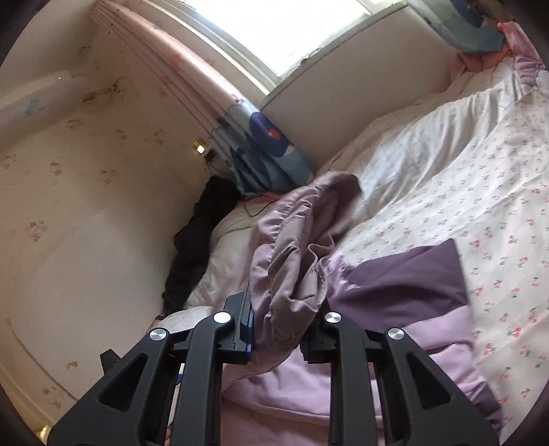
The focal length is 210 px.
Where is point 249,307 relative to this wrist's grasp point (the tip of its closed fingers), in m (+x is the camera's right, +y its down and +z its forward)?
(-0.012, 0.000, -0.040)

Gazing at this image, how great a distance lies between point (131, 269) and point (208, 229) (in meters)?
0.446

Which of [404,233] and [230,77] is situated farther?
[230,77]

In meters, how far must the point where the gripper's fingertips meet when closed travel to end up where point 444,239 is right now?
0.272

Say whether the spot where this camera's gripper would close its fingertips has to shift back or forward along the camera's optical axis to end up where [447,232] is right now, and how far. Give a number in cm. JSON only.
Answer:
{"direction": "forward", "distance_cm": 11.1}

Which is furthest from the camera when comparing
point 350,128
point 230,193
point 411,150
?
point 230,193

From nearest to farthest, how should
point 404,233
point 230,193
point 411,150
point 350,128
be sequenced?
point 404,233
point 411,150
point 350,128
point 230,193

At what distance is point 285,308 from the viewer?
7.8cm

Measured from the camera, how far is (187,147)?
107.4cm

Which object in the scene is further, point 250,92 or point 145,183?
point 145,183

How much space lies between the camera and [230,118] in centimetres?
77.3

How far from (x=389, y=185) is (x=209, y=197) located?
2.638 feet

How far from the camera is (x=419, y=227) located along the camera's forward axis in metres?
0.301

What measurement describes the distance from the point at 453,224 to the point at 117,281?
3.789 feet

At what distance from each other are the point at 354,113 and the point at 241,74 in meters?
0.552

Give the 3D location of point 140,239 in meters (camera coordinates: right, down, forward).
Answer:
(-0.678, 0.075, 0.933)

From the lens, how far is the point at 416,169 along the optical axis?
0.393 metres

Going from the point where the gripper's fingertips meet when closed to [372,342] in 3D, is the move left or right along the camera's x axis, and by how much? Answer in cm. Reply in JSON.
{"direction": "right", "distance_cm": 3.7}

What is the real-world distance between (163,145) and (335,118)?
0.996 m

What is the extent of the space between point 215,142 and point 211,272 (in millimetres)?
554

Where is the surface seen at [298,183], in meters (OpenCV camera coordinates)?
(0.100, -0.171, 0.851)

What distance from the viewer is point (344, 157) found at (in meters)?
0.695

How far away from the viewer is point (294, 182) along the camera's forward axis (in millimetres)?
860

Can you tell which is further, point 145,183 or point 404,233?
point 145,183

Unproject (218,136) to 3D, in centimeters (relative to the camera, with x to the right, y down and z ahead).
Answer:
(-24.3, -38.5, 84.9)

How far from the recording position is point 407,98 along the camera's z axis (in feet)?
1.902

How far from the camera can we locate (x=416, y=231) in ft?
0.990
